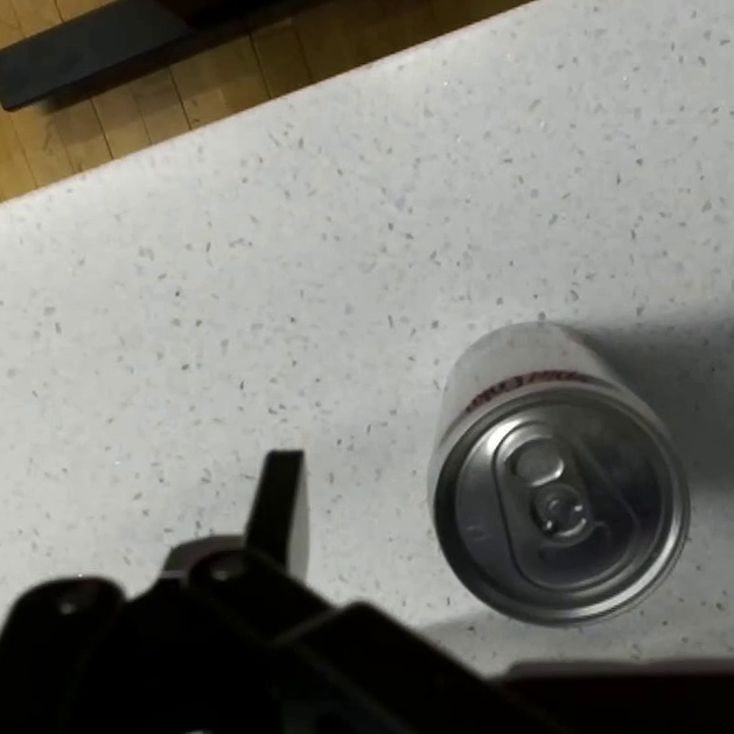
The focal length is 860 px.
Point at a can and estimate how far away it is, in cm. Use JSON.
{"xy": [558, 477], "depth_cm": 18.5}
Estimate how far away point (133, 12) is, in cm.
107.5
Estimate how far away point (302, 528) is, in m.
0.148
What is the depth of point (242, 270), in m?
0.287
